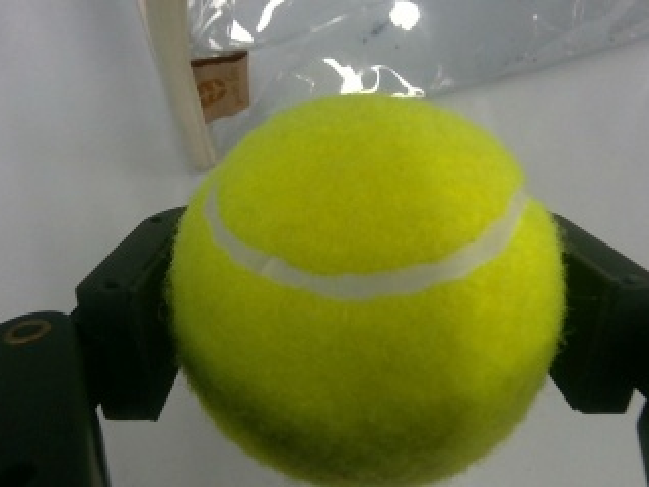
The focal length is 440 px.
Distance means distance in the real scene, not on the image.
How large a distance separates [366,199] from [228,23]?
0.488 feet

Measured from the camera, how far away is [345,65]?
0.579ft

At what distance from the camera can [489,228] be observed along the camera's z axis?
6.5 centimetres

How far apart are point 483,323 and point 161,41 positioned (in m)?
0.095

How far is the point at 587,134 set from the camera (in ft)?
0.573

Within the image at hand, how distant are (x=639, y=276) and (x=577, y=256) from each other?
0.034 feet

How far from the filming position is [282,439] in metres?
0.062

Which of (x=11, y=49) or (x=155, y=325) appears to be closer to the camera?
(x=155, y=325)

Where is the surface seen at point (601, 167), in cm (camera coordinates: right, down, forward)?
(10.9, -3.0, 17.4)

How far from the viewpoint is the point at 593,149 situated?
6.86 inches

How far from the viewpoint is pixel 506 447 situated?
0.550ft

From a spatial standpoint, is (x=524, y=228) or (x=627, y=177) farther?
(x=627, y=177)

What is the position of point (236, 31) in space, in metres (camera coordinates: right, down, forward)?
(-0.036, -0.087, 0.179)

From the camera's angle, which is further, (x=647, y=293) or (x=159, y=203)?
(x=159, y=203)

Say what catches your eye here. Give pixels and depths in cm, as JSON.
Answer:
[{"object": "small brown label", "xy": [222, 88], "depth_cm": 13.5}, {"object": "yellow tennis ball", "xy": [362, 295], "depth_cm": 6.1}]

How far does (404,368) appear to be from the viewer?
5.9 centimetres

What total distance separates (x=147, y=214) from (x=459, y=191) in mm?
141

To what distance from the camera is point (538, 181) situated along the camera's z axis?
0.174 meters
